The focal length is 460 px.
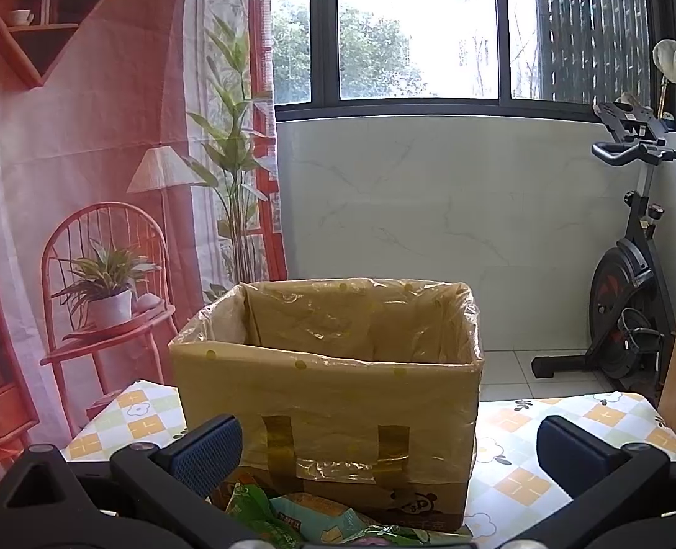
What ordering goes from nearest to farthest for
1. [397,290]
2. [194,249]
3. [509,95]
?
[397,290] < [194,249] < [509,95]

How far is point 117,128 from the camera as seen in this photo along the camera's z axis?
44.09 inches

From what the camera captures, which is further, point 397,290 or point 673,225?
point 673,225

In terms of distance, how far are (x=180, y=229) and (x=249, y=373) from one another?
3.443 feet

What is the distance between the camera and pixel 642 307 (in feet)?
4.030

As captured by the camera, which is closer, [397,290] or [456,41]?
[397,290]

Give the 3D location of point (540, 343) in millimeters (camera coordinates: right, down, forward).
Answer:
(864, 292, 1833)

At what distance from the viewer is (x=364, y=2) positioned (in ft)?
5.630

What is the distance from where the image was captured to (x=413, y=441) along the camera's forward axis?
392 millimetres

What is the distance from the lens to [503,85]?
5.609 ft

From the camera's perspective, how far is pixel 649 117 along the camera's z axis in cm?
124.7

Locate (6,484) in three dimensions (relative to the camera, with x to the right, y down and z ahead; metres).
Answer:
(-0.067, 0.039, 0.067)

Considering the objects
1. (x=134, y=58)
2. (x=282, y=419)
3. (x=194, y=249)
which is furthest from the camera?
(x=194, y=249)

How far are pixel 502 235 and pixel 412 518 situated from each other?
58.96 inches

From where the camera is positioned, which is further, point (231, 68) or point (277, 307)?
point (231, 68)

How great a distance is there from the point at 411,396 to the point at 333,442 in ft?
0.295

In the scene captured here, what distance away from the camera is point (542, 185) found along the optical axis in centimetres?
166.1

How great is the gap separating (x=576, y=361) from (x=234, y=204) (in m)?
1.384

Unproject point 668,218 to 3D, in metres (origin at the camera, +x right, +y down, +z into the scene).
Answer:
(1.174, -0.223, 1.347)

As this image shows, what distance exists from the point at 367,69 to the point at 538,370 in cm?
139.6

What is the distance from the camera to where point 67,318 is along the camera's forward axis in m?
1.068

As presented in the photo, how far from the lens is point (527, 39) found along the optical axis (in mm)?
1673

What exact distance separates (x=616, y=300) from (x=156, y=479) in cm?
162.9
